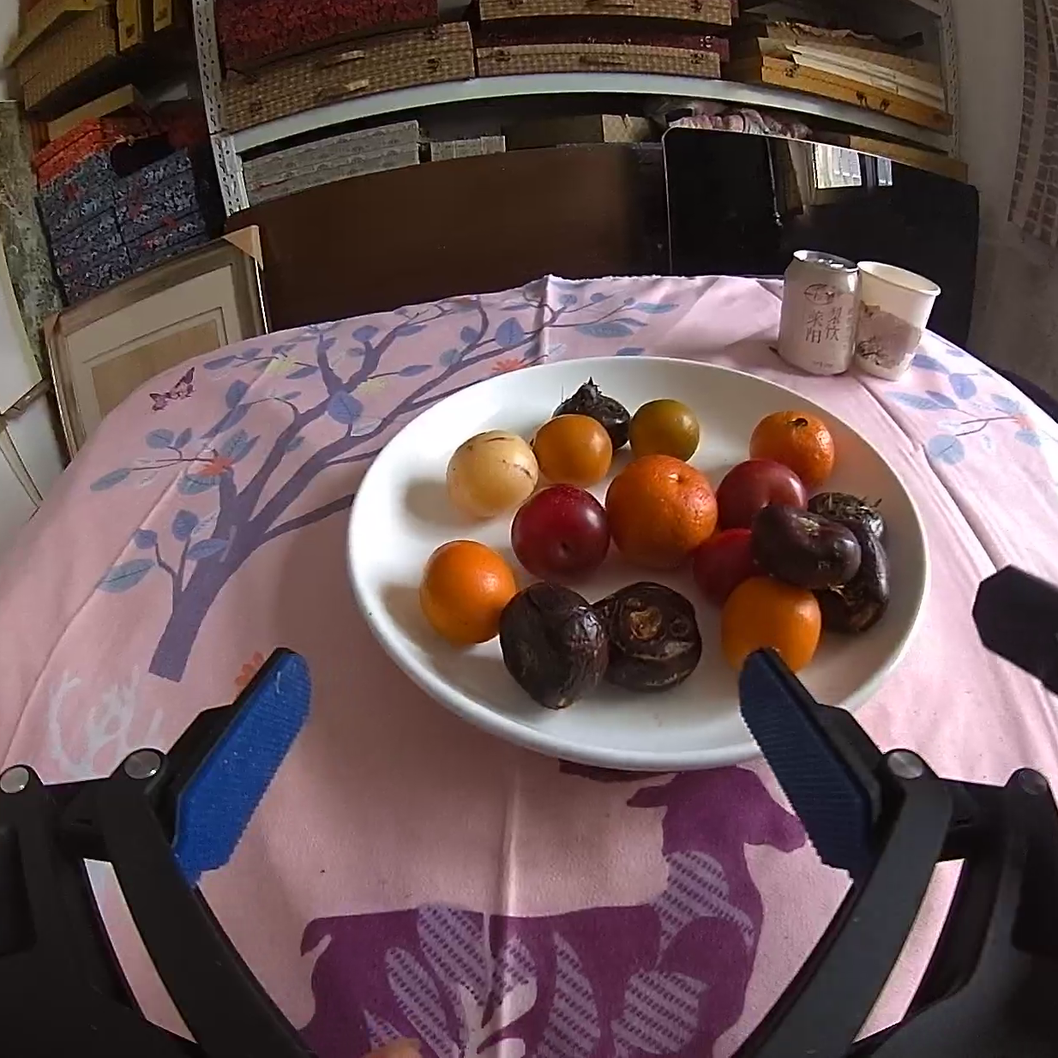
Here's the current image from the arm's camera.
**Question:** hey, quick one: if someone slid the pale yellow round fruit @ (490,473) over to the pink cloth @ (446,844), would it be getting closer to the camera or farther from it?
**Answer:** closer

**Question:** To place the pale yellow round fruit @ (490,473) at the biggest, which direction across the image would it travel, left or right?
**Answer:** right

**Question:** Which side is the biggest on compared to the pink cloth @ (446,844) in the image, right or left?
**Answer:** right

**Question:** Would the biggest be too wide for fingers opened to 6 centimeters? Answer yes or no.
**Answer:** No.

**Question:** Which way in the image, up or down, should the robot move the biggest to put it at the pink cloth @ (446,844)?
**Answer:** down

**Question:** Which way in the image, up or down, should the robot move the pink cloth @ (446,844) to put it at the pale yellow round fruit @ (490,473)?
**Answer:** up

